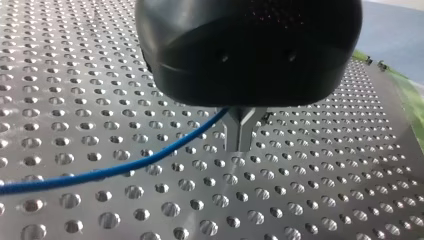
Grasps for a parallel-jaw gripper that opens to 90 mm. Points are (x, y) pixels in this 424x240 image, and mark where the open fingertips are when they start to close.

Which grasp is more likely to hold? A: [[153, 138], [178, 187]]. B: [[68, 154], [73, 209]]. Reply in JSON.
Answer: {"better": "A", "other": "slips"}

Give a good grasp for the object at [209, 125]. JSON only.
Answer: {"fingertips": [[150, 141], [171, 186]]}

